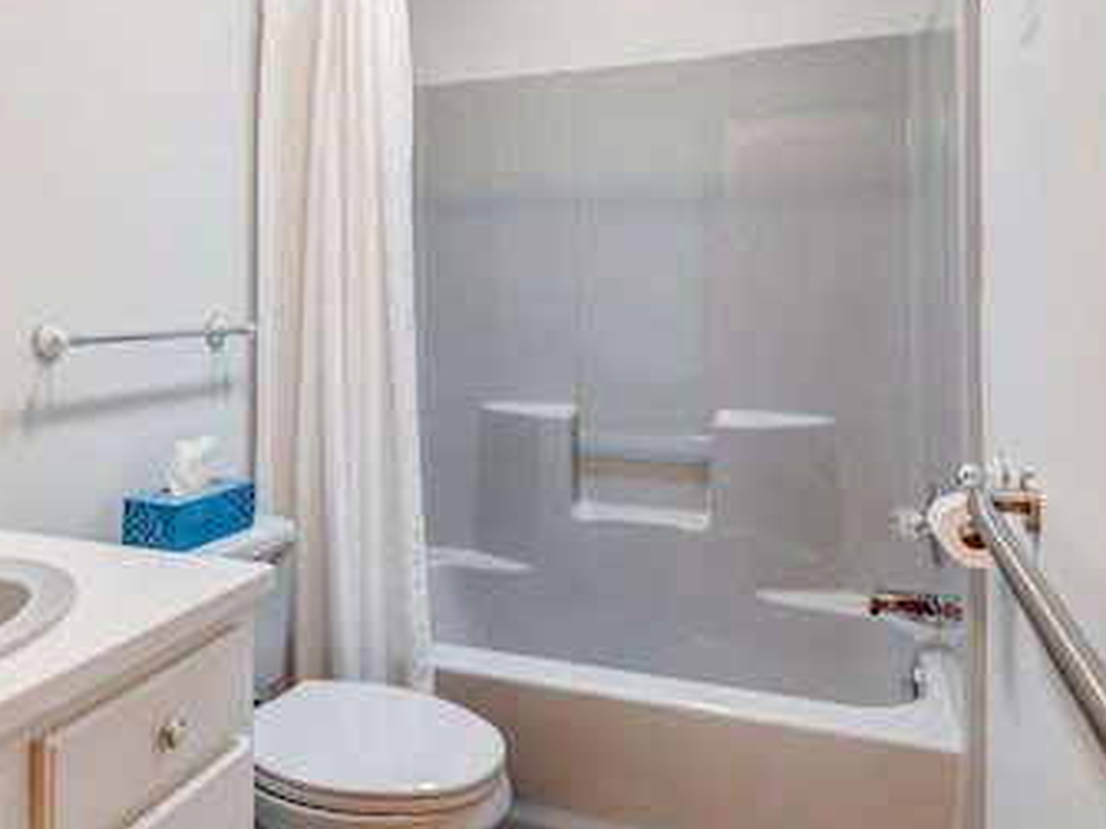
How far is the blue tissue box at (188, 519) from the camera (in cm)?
152.0
